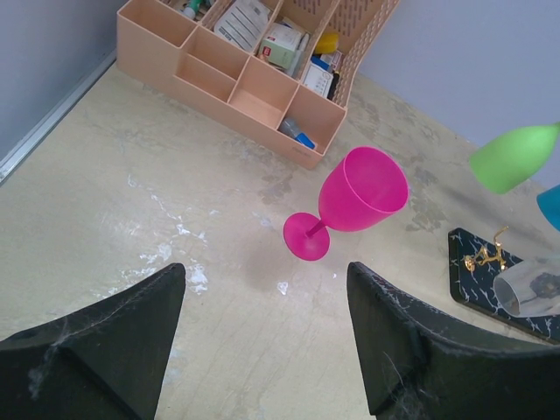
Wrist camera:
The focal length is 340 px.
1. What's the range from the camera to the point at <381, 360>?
10.1 cm.
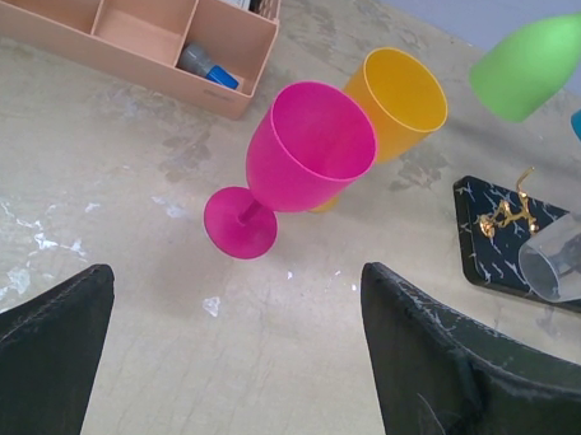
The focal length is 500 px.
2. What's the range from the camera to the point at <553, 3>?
74.0 cm.
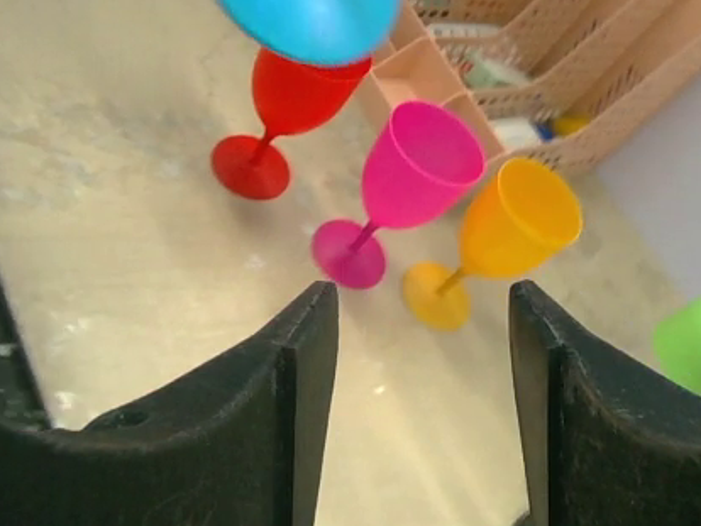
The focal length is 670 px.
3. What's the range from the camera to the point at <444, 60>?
69.8 cm.
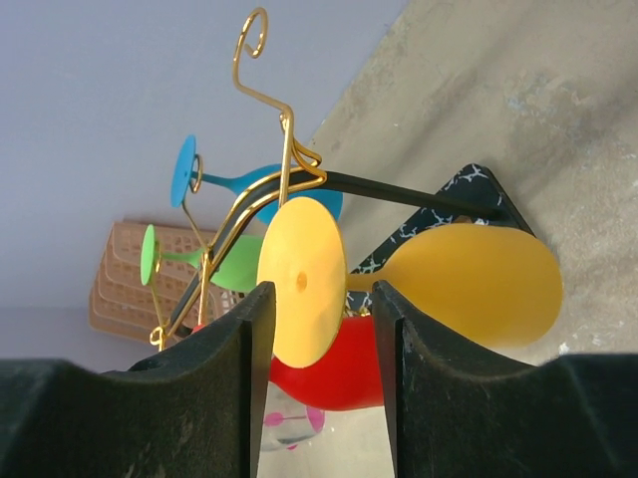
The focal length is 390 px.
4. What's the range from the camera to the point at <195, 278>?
34.1 cm.
